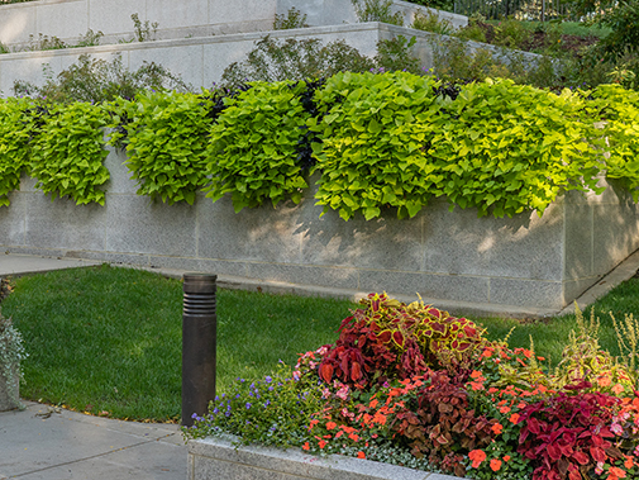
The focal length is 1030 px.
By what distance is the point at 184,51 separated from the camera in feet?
44.8

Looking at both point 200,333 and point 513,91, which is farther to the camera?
point 513,91

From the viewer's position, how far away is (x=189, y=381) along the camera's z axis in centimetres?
585

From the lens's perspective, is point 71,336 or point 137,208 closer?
point 71,336

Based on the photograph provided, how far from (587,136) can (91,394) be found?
4.91 m

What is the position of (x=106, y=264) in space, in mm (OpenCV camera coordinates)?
(-2458, 283, 11690)

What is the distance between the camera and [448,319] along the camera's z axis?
5583 mm

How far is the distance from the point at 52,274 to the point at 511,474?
740 cm

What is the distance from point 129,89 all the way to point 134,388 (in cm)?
658

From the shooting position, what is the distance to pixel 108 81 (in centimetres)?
1394

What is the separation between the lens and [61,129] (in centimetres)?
1206

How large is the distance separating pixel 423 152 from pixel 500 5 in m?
20.8

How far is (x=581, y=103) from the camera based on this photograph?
9726 mm

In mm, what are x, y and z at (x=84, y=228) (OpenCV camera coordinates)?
(-2870, -134, 12286)

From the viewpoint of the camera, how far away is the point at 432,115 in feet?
31.5

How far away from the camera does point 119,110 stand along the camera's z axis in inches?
474

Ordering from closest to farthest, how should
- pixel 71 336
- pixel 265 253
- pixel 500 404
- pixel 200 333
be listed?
1. pixel 500 404
2. pixel 200 333
3. pixel 71 336
4. pixel 265 253

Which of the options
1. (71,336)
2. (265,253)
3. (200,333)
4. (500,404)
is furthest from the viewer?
(265,253)

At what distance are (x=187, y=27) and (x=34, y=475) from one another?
438 inches

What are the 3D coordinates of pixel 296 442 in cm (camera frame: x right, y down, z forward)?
(-12, 95, 489)

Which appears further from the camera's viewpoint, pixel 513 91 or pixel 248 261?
pixel 248 261

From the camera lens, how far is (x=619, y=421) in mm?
4370

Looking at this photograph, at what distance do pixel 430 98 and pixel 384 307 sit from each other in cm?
464
